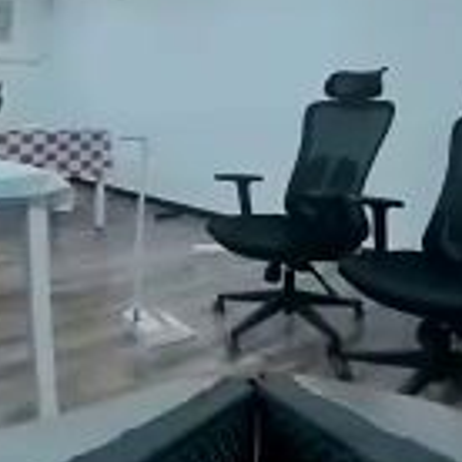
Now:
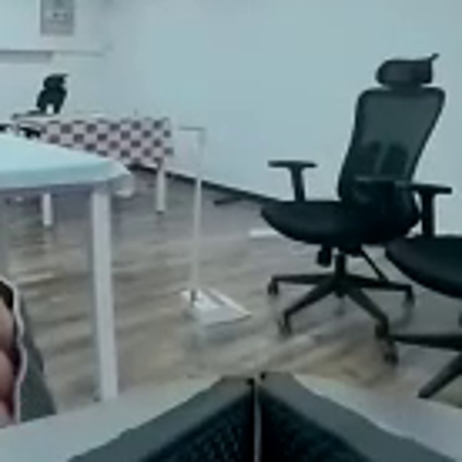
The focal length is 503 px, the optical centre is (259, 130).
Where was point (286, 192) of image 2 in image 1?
[231, 206]
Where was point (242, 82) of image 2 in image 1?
[185, 93]
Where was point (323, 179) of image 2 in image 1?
[269, 193]
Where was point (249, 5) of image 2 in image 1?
[193, 14]
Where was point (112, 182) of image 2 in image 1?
[50, 196]
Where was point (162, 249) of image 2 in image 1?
[102, 266]
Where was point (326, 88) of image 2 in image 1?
[269, 101]
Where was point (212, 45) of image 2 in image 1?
[154, 55]
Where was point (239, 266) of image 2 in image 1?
[183, 283]
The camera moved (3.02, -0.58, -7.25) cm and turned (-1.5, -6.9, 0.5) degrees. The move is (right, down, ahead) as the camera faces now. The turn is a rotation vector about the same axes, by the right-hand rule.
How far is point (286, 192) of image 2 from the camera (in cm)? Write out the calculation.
In image 1: (231, 206)
Lens distortion: small
With the camera's turn undone = (231, 206) rotated by (1.5, 6.9, -0.5) degrees = (292, 193)
Disparity in x = 292 - 286 = 6 px, too small to triangulate
Estimated depth ~ 397.1 cm
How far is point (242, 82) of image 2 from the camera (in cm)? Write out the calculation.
In image 1: (185, 93)
Lens distortion: small
With the camera's turn undone = (185, 93) rotated by (1.5, 6.9, -0.5) degrees = (246, 81)
Disparity in x = 246 - 242 = 4 px, too small to triangulate
Estimated depth ~ 435.0 cm
